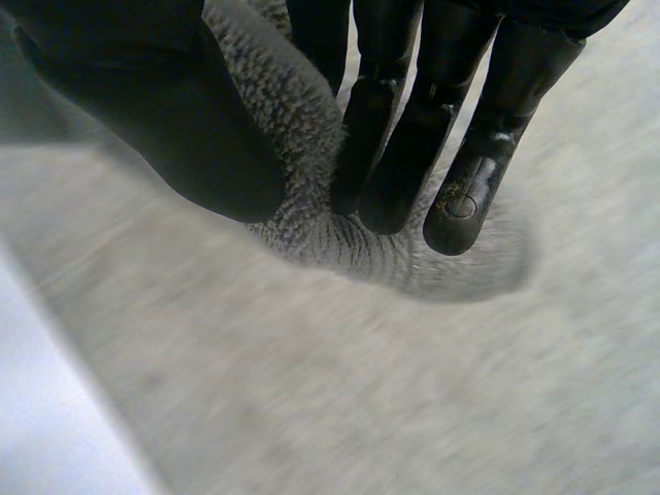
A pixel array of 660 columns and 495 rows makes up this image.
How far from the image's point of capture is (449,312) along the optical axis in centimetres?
56.4

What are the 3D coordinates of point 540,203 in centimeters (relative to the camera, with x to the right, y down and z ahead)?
(30.2, -5.7, 56.9)

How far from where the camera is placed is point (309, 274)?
577mm

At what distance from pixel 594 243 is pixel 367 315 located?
33.1 cm

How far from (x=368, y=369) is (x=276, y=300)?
16.0cm

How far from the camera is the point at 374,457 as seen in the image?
1.815ft

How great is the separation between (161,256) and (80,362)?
0.573 ft

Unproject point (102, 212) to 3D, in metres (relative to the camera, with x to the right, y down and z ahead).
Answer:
(-0.332, -0.046, 0.600)

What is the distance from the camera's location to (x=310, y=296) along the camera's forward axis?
575mm

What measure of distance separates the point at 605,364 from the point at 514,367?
0.12 m

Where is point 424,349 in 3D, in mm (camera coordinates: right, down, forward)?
(135, 145, 561)

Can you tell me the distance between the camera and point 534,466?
542 millimetres

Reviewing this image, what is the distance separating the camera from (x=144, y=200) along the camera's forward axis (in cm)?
59.8

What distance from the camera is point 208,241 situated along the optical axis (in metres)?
0.59

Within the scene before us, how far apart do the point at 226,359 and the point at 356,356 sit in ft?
0.60

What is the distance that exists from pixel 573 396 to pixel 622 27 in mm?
529

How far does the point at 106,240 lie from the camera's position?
59.6 centimetres

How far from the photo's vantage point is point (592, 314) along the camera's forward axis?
1.819 ft
